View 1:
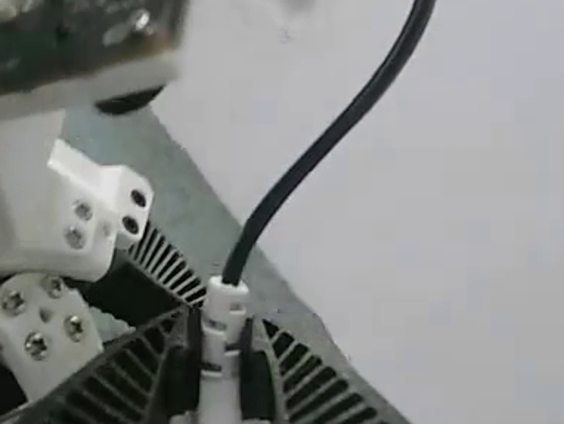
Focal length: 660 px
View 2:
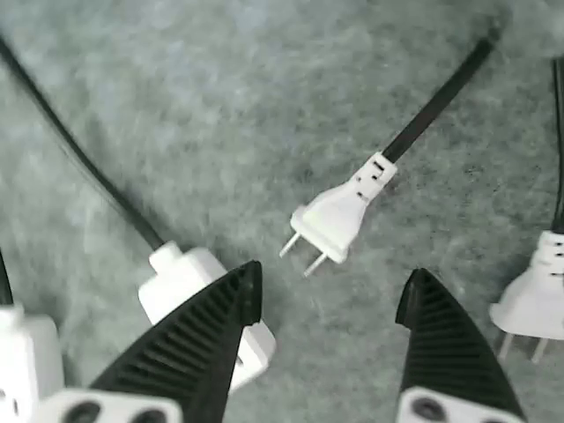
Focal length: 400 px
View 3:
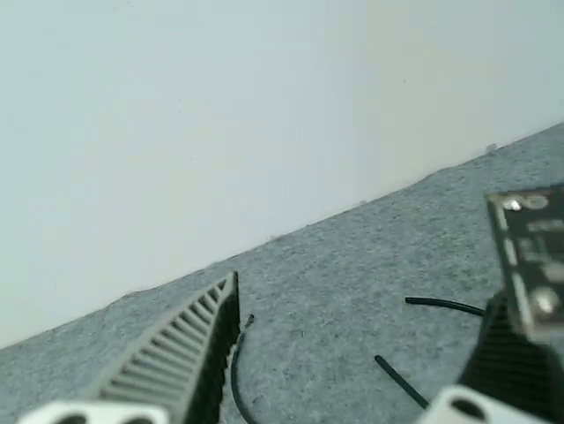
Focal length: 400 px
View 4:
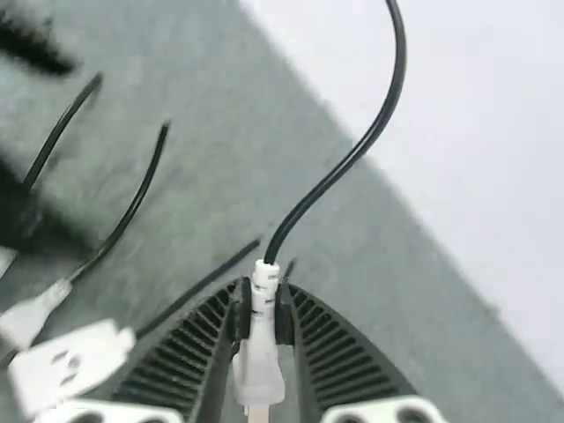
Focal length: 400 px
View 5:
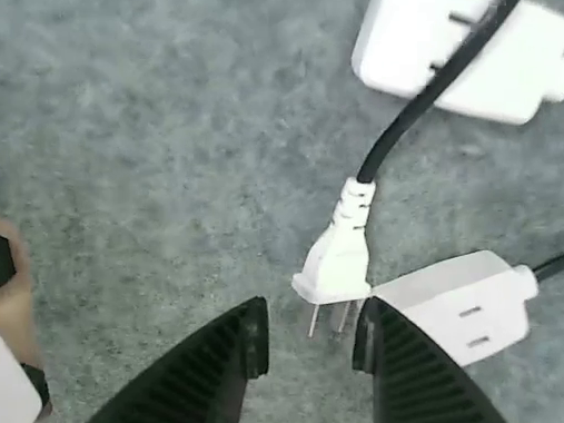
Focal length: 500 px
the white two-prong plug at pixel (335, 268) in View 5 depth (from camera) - 0.160m
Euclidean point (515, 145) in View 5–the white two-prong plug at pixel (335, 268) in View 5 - 0.068m
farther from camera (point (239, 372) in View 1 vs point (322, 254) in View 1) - Point (322, 254) in View 1
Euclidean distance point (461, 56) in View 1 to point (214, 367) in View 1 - 0.486m
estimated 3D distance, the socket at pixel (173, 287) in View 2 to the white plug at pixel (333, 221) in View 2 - 0.064m
